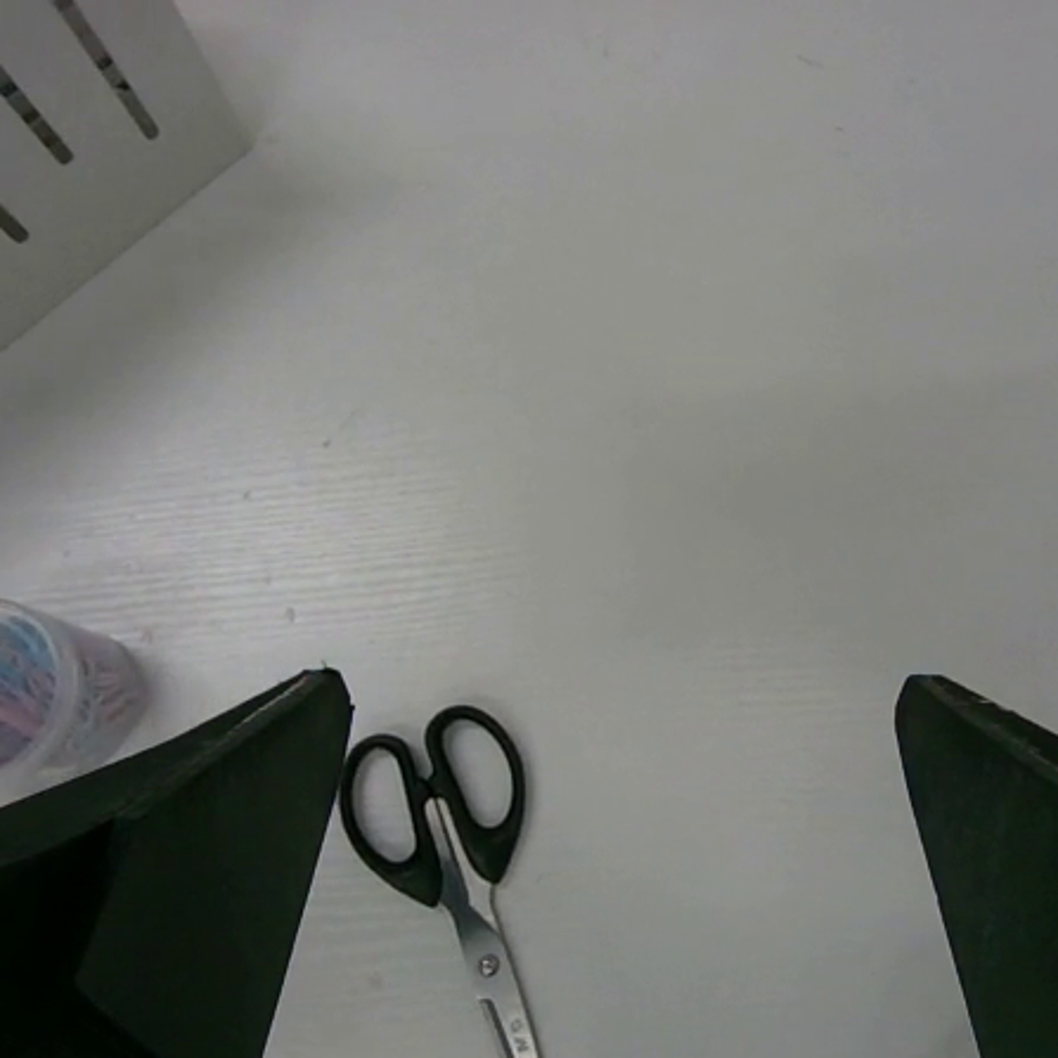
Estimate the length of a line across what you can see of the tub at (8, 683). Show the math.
Actual span ≈ 5.7 cm
Endpoints: (8, 602), (8, 782)
Span in pixels = 782 − 602 = 180 px
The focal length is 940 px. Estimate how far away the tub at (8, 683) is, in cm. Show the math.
Distance = focal length × actual span / span in pixels = 940 × 5.7 / 180 = 29.8 cm
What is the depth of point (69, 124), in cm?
32.0
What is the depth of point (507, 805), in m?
0.33
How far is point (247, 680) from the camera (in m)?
0.34
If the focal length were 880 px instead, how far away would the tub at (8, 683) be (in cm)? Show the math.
Distance = focal length × actual span / span in pixels = 880 × 5.7 / 180 = 27.9 cm
